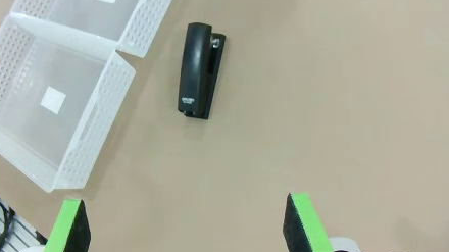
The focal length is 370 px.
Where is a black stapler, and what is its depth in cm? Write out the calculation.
Location: (204, 46)
Opposite edges: (190, 116), (208, 25)
Span in pixels = √((208 - 190)² + (116 - 25)²) = 93 px
Actual span ≈ 11.4 cm
Distance from the camera = focal length × actual span / span in pixels = 370 × 11.4 / 93 = 45.4 cm
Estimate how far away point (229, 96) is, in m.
0.471
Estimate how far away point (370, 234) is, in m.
0.349
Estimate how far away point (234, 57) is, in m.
0.483
